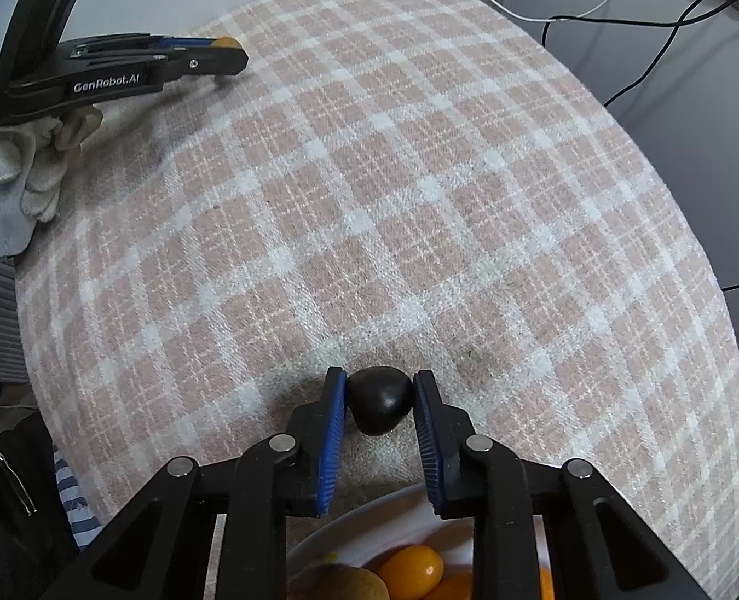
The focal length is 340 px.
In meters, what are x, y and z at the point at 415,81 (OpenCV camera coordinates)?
(0.027, -0.131, 0.170)

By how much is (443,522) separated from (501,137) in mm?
187

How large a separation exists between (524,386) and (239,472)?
0.120m

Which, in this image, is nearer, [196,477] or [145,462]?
[196,477]

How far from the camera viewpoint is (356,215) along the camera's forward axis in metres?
0.153

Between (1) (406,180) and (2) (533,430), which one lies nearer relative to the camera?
(2) (533,430)

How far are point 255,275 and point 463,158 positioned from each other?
0.387 ft

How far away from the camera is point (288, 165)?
160mm

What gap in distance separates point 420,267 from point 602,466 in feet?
0.453

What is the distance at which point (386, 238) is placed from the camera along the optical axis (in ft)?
0.491

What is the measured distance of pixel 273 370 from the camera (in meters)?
0.138

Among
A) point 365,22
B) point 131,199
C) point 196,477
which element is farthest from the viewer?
point 365,22

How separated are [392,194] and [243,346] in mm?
98

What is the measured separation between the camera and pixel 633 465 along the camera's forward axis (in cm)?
12.2

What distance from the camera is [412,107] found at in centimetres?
16.6

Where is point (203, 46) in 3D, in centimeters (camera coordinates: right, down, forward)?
(-9.8, -14.7, 13.7)

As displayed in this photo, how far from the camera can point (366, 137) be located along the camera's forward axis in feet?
0.532

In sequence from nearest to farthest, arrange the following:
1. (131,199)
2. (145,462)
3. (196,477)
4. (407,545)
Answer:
(196,477)
(407,545)
(145,462)
(131,199)

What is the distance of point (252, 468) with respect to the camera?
0.068 m

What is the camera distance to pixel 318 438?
0.082 meters

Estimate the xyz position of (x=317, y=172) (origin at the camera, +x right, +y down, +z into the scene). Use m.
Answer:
(-0.026, -0.063, 0.159)

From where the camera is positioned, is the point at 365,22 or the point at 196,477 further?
the point at 365,22

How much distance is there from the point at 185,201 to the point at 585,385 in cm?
22.3
